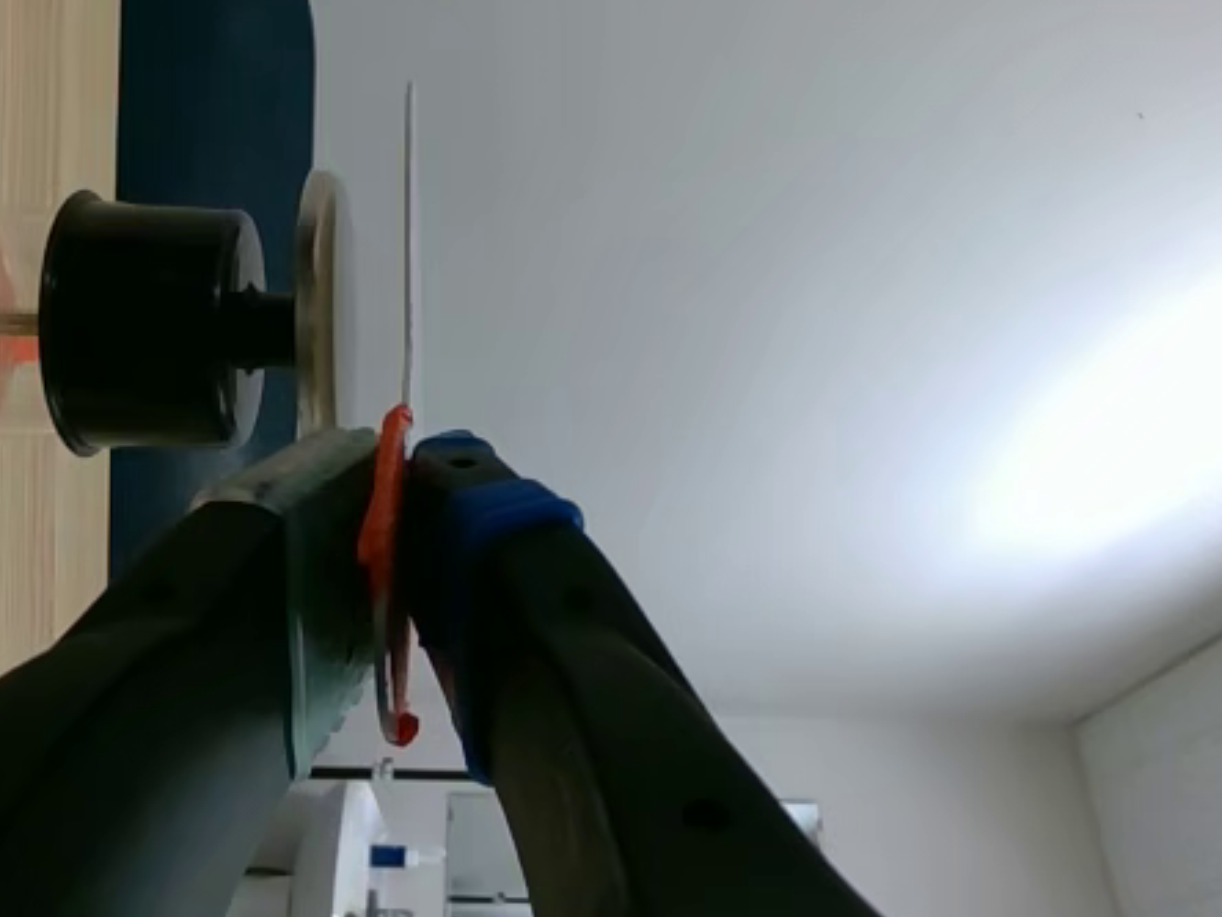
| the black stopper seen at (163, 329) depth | 14.8 cm |
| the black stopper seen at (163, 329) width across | 3.5 cm |
